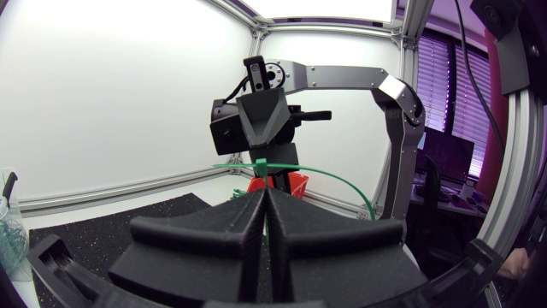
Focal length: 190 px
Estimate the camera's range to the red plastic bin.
72.8 centimeters
